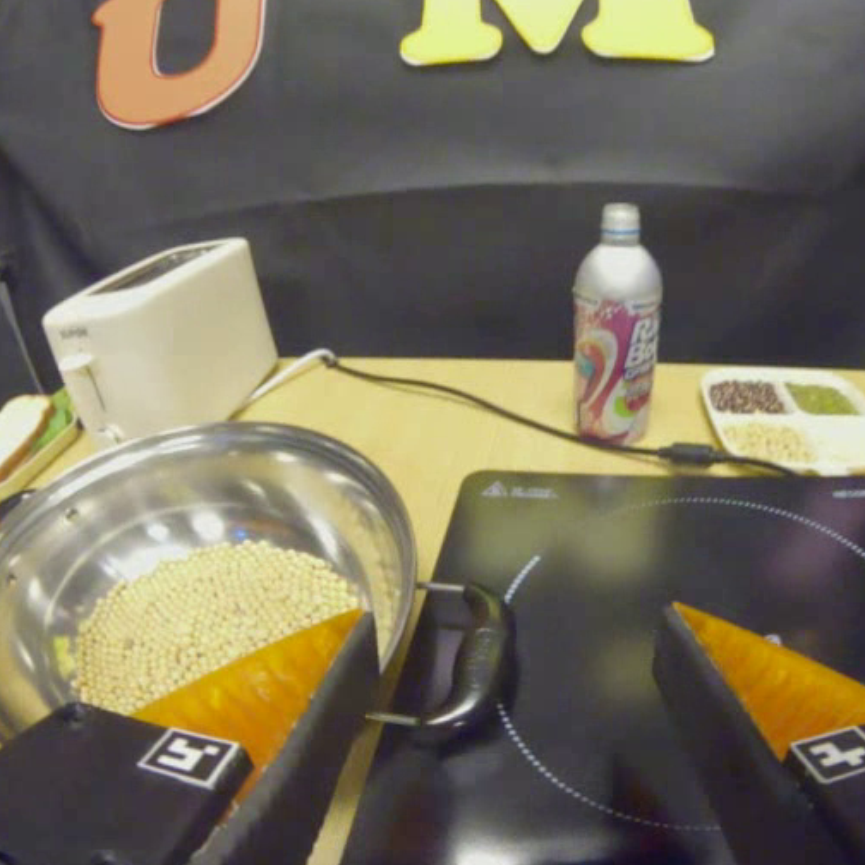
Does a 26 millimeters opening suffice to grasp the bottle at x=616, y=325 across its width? no
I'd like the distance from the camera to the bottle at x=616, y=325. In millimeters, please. Looks like 389 millimeters.
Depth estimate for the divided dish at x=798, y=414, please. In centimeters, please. Maybe 44.0 centimeters.
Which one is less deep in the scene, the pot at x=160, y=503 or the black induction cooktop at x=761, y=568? The black induction cooktop is closer to the camera.
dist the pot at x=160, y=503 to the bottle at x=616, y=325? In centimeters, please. Around 35.6 centimeters, point to point.
